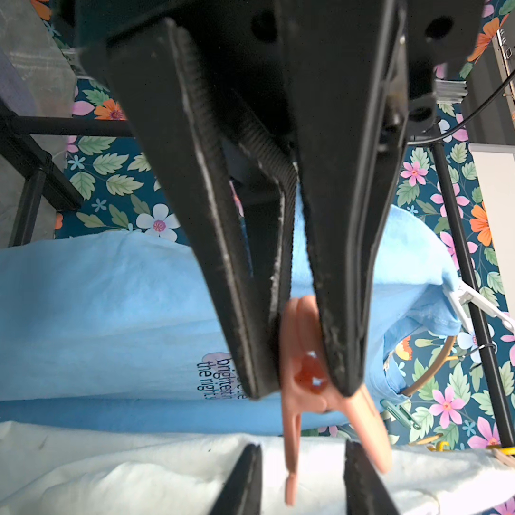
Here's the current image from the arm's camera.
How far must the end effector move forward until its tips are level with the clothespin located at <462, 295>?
Roughly 0.206 m
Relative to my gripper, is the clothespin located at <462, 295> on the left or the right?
Right
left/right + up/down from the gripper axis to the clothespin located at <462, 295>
0.157 m right / 0.063 m down
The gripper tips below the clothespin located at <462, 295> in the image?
Yes
